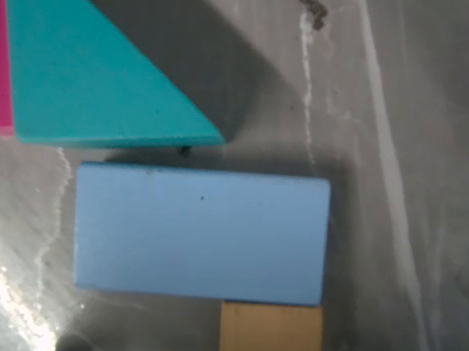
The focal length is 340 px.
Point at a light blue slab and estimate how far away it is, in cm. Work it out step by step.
Position in the image: (174, 232)
Edge pixels: (75, 224), (325, 243)
Span in pixels = sqrt((325 - 75)^2 + (243 - 224)^2) = 251 px
Real span ≈ 5.8 cm
Depth = focal length * real span / span in pixels = 340 * 5.8 / 251 = 7.9 cm
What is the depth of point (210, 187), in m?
0.079
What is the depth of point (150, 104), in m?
0.066
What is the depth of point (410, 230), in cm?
9.4
